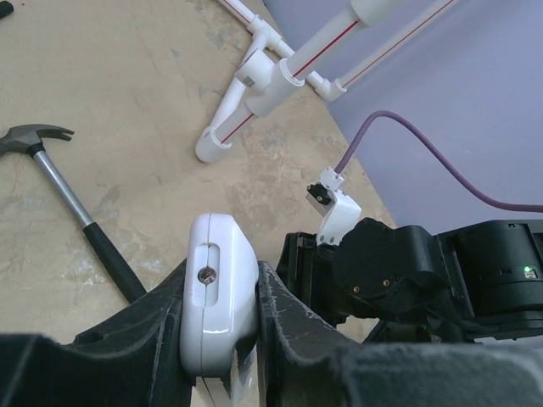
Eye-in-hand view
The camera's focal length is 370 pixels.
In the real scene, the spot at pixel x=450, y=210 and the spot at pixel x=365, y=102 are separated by 11.4 inches, point to point.
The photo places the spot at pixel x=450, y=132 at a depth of 28.6 inches.
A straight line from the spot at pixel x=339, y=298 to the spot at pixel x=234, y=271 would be 10.6 inches long.
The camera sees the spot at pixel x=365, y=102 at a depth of 31.7 inches.
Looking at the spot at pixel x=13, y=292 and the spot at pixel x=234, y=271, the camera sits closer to the spot at pixel x=234, y=271.
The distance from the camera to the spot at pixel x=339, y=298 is 13.7 inches.
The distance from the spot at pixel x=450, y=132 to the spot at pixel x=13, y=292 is 29.3 inches.
